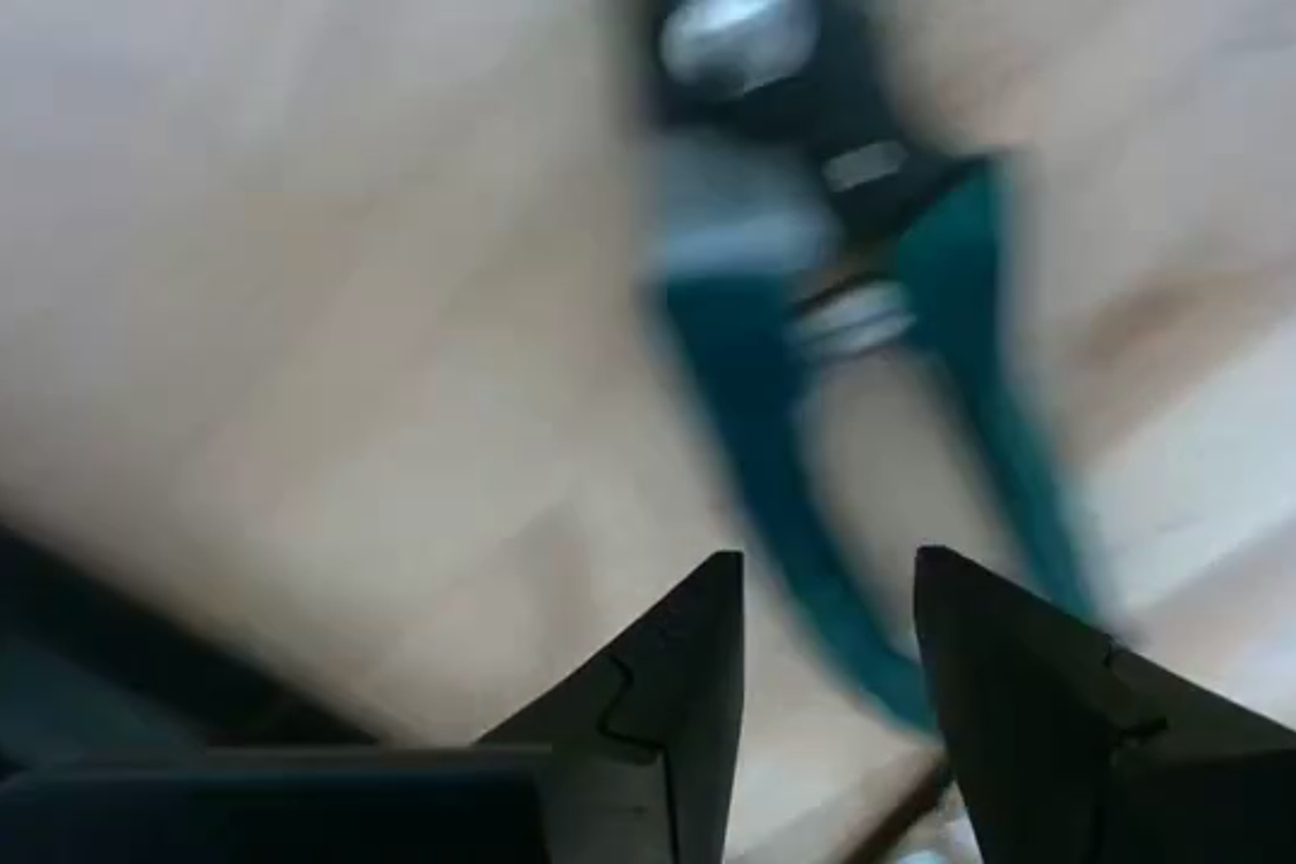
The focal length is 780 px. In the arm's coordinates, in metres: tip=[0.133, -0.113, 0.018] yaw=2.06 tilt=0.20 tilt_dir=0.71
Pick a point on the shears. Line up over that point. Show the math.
Shears: pixel (841, 339)
Spot straight below the gripper: (812, 519)
Offset right in the image: about 0.003 m
Offset up in the image: about 0.030 m
Image right, in the arm's axes = (cos(yaw), sin(yaw)) = (cos(2.06), sin(2.06)) = (-0.470, 0.883)
Image up, in the arm's axes = (-sin(yaw), cos(yaw)) = (-0.883, -0.470)
Move = offset right * image right + offset up * image up = 0.003 * (-0.470, 0.883) + 0.030 * (-0.883, -0.470) = (-0.028, -0.011) m
Goal = tip + move = (0.133, -0.113) + (-0.028, -0.011) = (0.105, -0.124) m
Length of the move = sqrt((-0.028)^2 + (-0.011)^2) = 0.030 m
Lined up already (within 0.02 m)? 0.030 >= 0.02, so no
